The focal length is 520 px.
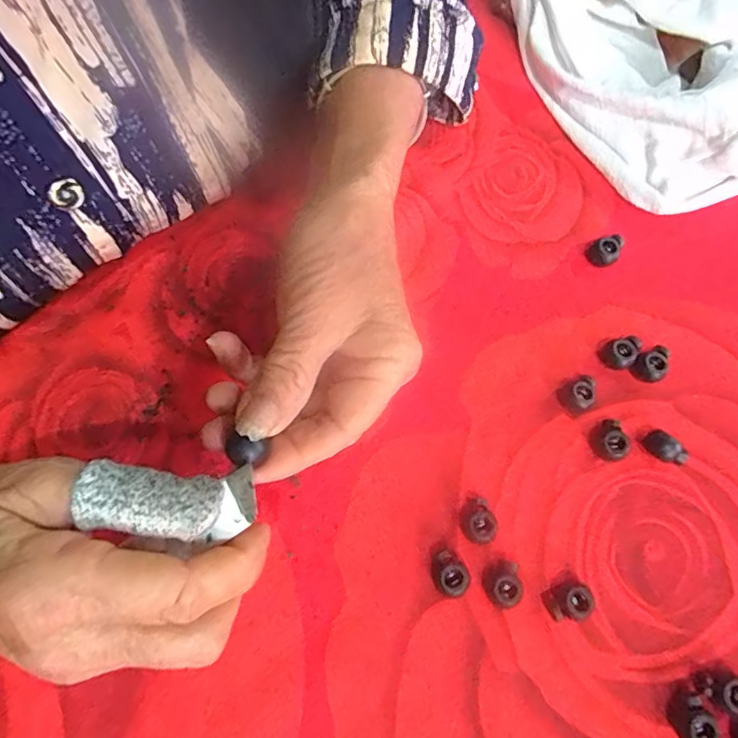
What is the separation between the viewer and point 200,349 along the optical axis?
255 mm

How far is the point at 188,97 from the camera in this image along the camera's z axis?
22.0cm

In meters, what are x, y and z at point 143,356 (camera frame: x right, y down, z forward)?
(-0.108, -0.006, 0.248)

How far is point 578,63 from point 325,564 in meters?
0.30

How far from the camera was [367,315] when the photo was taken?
206mm

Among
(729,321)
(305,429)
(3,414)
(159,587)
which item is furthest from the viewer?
(729,321)

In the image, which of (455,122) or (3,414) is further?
(455,122)

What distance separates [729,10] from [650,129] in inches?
3.20

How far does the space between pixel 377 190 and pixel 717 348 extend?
195 millimetres

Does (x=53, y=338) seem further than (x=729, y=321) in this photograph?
No

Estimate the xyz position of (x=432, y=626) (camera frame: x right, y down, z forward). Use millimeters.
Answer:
(27, 110, 222)

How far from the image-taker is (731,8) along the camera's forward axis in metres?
0.29

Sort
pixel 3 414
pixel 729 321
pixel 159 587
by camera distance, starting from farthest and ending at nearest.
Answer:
pixel 729 321 > pixel 3 414 > pixel 159 587

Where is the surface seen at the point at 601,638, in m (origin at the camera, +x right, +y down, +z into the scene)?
(0.100, 0.116, 0.223)

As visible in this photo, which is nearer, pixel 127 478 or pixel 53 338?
pixel 127 478

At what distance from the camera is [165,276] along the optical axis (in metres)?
0.27

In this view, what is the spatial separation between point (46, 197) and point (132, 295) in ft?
0.22

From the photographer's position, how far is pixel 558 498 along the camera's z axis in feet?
0.80

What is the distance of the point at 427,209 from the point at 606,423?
14.8 cm

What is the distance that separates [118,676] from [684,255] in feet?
1.13

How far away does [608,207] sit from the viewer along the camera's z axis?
295 millimetres

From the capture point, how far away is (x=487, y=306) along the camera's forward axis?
27.5 centimetres

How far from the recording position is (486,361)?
0.869 feet
